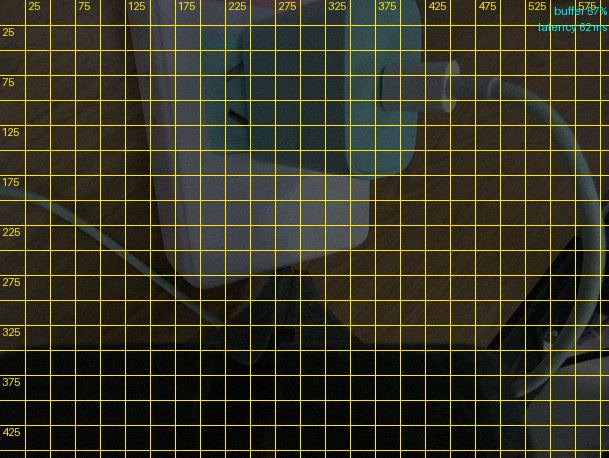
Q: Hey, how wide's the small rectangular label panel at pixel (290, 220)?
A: 1.4 cm
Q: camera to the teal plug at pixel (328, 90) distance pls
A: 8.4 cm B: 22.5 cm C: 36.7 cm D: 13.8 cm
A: A
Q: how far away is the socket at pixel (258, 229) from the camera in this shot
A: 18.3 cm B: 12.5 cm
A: B
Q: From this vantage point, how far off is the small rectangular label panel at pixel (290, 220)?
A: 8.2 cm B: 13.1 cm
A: B
